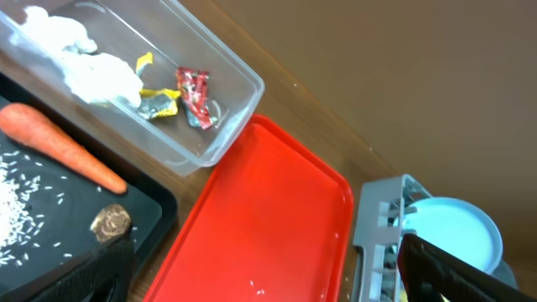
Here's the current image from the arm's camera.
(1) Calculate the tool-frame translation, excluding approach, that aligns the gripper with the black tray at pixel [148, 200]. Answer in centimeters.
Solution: 16.4 to the left, then 14.9 down
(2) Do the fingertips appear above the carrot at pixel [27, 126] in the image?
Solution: no
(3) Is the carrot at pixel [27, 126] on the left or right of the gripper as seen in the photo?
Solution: left
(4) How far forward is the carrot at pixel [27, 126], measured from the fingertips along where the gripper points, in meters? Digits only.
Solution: 0.201
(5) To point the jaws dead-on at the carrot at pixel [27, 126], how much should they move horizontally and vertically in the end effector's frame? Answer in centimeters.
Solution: 26.1 to the left, then 3.1 down
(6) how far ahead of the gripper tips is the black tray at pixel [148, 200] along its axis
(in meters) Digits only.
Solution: 0.229
